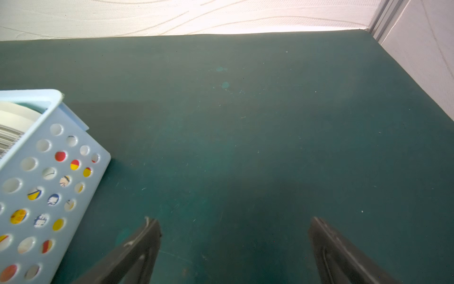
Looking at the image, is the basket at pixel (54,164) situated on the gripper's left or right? left
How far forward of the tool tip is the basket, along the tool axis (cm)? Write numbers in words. four centimetres
